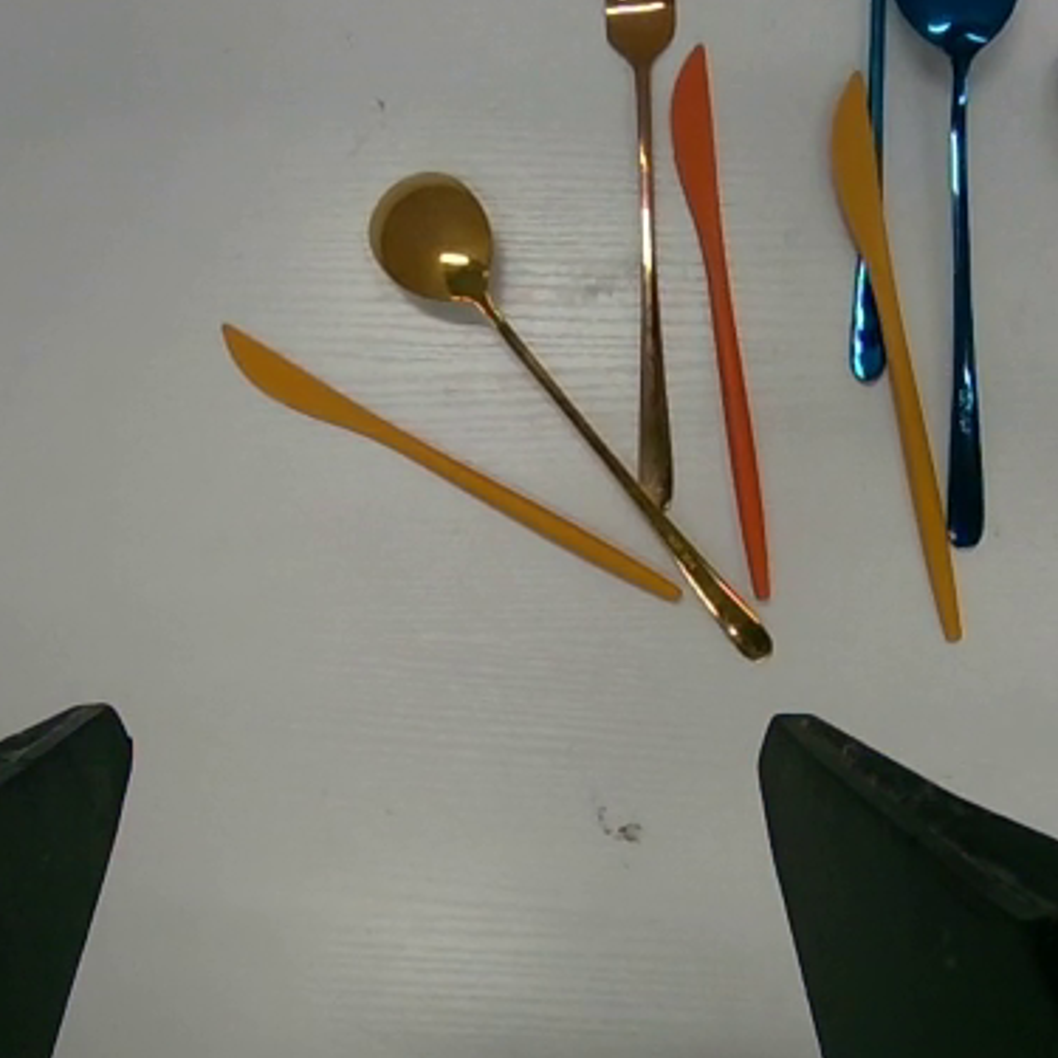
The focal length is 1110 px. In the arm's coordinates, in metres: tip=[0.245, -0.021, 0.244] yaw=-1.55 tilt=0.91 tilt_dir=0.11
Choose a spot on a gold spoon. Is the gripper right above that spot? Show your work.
Gold spoon: at (427, 229)
Spot straight below the gripper: (552, 672)
Error right in the image ≈ -0.042 m
Error up in the image ≈ 0.150 m
Image right, in the arm's axes = (cos(yaw), sin(yaw)) = (cos(-1.55), sin(-1.55)) = (0.021, -1.000)
Image up, in the arm's axes = (-sin(yaw), cos(yaw)) = (1.000, 0.021)
Move = error right · image right + error up · image up = -0.042 · (0.021, -1.000) + 0.150 · (1.000, 0.021) = (0.149, 0.045) m
Goal = tip + move = (0.245, -0.021) + (0.149, 0.045) = (0.394, 0.024) m
Distance to move = √(0.149² + 0.045²) = 0.156 m
Lined up (within 0.02 m)? 0.156 ≥ 0.02, so no
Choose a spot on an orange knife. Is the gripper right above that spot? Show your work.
Orange knife: at (272, 371)
Spot straight below the gripper: (552, 672)
Error right in the image ≈ -0.100 m
Error up in the image ≈ 0.106 m
Image right, in the arm's axes = (cos(yaw), sin(yaw)) = (cos(-1.55), sin(-1.55)) = (0.021, -1.000)
Image up, in the arm's axes = (-sin(yaw), cos(yaw)) = (1.000, 0.021)
Move = error right · image right + error up · image up = -0.100 · (0.021, -1.000) + 0.106 · (1.000, 0.021) = (0.104, 0.102) m
Goal = tip + move = (0.245, -0.021) + (0.104, 0.102) = (0.349, 0.081) m
Distance to move = √(0.104² + 0.102²) = 0.146 m
Lined up (within 0.02 m)? 0.146 ≥ 0.02, so no
